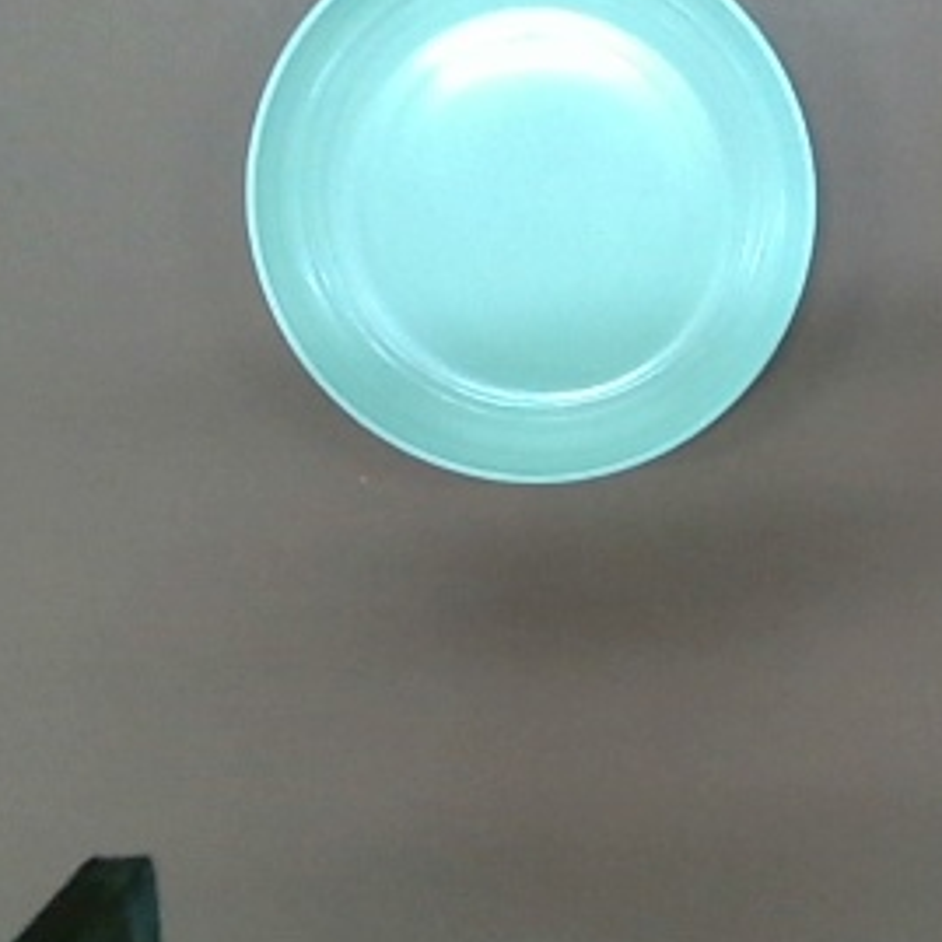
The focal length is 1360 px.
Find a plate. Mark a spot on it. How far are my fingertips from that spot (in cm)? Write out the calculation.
Where the fingertips would meet: at (563, 885), depth ≈ 16.4 cm
Plate: at (534, 173), depth ≈ 48.8 cm
Forward = object depth − fingertip depth = 48.8 − 16.4 = 32.4 cm
Right of the fingertips ≈ -3.1 cm
Down from the fingertips ≈ -13.4 cm
Total distance = √(forward² + right² + down²) = √(32.4² + (-3.1)² + (-13.4)²) = 35.2 cm
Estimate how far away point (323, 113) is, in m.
0.477
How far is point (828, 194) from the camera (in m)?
0.494
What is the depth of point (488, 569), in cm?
52.5
